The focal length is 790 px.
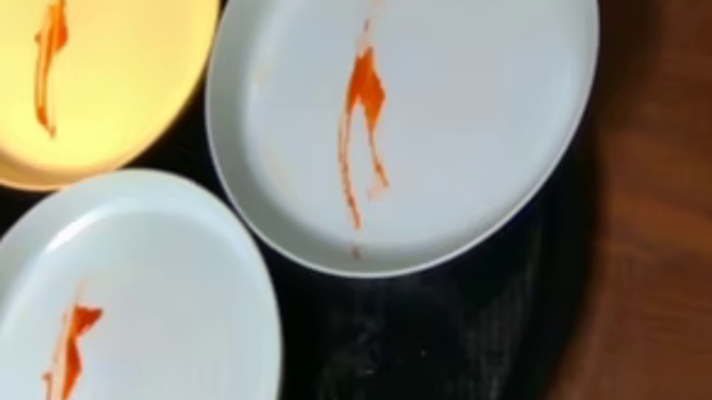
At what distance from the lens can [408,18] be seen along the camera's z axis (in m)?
0.346

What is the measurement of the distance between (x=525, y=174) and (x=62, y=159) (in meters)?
0.246

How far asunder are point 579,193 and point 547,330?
5.6 cm

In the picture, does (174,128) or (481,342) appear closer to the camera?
(481,342)

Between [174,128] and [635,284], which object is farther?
[174,128]

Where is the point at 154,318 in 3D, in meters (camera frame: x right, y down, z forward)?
(-0.094, 0.055, 0.371)

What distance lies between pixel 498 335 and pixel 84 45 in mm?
267

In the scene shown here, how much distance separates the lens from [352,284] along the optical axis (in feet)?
1.122

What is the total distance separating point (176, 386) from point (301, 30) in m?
0.173

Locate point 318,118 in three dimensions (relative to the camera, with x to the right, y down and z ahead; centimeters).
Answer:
(-1.7, -3.7, 35.9)

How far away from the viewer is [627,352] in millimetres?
299

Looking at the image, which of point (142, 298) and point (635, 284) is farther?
point (142, 298)

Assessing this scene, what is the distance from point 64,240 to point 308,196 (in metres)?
0.136

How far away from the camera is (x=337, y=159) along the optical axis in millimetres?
351

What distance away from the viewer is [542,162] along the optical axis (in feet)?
0.965

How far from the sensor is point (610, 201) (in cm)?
31.5

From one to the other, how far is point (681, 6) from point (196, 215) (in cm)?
23.1

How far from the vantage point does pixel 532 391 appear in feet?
0.988

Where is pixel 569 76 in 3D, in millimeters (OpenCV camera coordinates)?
(79, -46, 294)

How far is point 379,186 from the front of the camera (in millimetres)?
339

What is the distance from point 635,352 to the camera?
0.297 m
